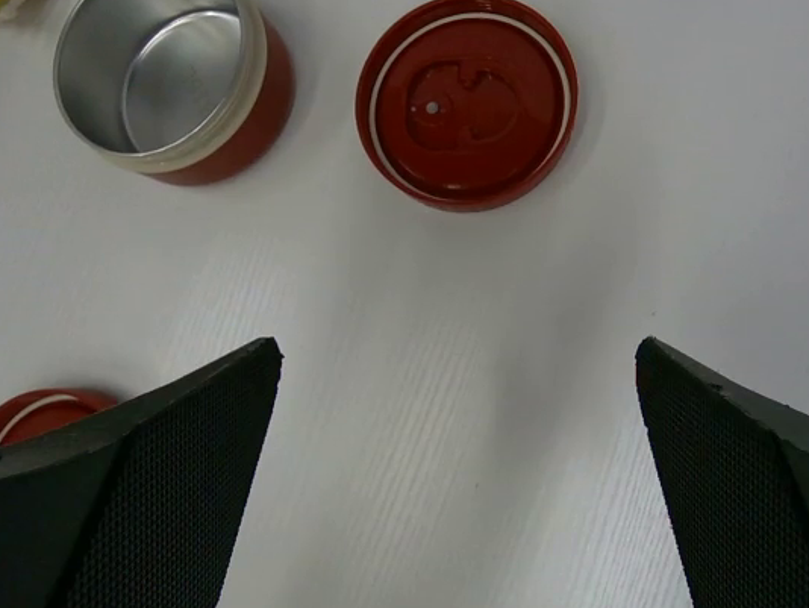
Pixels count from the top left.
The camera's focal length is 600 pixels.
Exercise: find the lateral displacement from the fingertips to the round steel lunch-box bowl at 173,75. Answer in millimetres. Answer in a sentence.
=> To line the gripper up with the round steel lunch-box bowl at 173,75, it needs to move 172 mm to the left.
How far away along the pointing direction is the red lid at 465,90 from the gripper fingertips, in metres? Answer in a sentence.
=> The gripper's remaining advance to be level with the red lid at 465,90 is 0.200 m.
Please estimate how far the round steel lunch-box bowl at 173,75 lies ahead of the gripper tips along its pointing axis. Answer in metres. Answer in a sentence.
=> Along the tool axis, the round steel lunch-box bowl at 173,75 sits beyond the tool tip by 0.236 m.
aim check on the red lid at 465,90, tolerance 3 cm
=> No.
